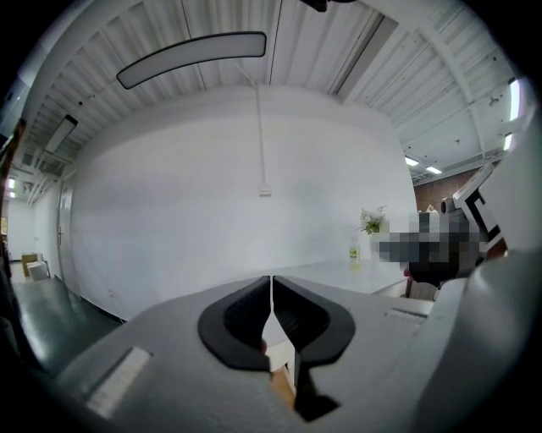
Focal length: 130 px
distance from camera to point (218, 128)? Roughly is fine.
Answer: around 95 cm
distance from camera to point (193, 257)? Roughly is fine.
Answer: around 85 cm
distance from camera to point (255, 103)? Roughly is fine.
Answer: around 102 cm
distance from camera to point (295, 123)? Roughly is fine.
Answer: around 103 cm
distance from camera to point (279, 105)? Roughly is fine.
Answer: around 104 cm
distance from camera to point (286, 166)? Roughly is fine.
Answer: around 98 cm
